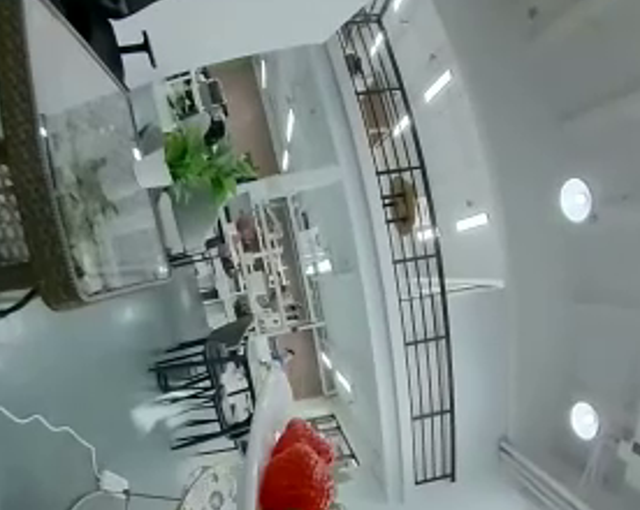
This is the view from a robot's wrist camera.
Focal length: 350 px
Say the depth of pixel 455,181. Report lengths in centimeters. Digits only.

593.8

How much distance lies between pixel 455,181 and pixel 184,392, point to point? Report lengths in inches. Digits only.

207.3

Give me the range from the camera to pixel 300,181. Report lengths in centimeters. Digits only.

515.8

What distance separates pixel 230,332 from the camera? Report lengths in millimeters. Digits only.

2554

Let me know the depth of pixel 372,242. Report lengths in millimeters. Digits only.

5212

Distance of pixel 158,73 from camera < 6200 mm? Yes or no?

Yes.

